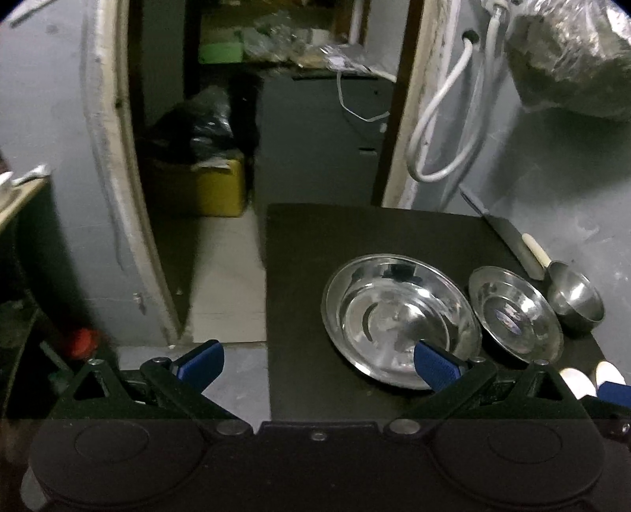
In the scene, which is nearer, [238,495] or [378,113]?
[238,495]

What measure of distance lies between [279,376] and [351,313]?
9.8cm

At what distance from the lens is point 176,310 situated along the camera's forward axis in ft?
3.379

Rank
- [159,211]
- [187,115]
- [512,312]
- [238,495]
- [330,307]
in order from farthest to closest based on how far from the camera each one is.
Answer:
[159,211] → [187,115] → [512,312] → [330,307] → [238,495]

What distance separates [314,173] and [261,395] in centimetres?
84.0

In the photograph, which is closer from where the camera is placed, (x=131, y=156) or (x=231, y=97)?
(x=131, y=156)

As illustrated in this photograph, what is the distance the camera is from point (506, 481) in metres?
0.035

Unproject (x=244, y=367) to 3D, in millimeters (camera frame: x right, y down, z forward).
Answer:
(-281, 363, 1033)

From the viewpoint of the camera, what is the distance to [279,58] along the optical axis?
1372 mm

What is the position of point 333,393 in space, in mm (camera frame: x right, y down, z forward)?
(12, 105, 235)

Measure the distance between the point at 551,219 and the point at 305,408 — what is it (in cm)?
52.0

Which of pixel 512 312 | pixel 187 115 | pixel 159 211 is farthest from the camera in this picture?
pixel 159 211

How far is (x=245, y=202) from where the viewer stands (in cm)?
172.2

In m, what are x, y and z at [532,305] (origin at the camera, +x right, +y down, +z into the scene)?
(0.292, 0.049, 0.325)

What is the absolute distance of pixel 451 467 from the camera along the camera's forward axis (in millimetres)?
42

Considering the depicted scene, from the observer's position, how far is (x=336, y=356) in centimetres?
26.3

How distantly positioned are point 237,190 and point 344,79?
914 mm

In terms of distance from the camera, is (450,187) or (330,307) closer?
(330,307)

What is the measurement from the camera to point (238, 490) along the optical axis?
0.127ft

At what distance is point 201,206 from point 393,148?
1229mm

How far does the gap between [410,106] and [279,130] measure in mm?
496

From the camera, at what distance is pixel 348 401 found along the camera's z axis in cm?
23.1

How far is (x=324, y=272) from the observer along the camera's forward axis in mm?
343
